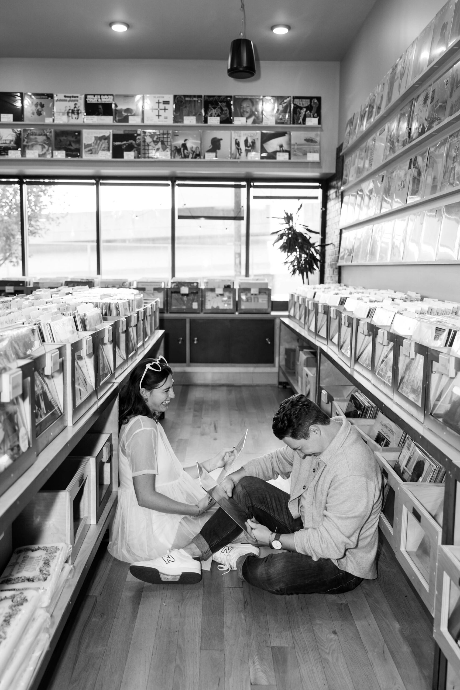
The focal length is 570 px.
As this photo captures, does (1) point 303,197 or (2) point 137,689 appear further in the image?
(1) point 303,197

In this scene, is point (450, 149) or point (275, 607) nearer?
point (275, 607)

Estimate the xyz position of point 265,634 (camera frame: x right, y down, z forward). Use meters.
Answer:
(0.13, 1.04, 2.06)

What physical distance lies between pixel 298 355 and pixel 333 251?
2.01 metres

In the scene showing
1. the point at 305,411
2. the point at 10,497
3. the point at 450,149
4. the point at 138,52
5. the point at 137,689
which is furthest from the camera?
the point at 138,52

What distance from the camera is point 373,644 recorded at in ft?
6.55

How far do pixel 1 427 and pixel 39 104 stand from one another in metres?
6.51

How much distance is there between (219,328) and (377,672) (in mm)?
5011

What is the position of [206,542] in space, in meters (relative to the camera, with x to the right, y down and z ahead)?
(-0.10, 0.84, 2.42)

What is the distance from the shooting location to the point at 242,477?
2590mm

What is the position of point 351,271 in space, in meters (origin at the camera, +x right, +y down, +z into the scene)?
(1.34, -0.82, 6.31)

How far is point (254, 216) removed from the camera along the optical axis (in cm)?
753

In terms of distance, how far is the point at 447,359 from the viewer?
1720 millimetres

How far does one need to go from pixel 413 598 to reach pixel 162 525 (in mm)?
1060

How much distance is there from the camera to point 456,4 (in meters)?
3.25

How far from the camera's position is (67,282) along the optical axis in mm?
6812

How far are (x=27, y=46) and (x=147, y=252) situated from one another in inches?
107

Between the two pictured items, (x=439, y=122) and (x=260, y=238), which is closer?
(x=439, y=122)

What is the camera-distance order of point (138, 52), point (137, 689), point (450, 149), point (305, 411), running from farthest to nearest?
point (138, 52)
point (450, 149)
point (305, 411)
point (137, 689)

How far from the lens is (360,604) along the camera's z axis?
7.42 ft

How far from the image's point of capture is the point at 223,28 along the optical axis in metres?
5.98

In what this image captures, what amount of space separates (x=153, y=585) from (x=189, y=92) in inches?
240

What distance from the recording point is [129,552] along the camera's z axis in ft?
7.99
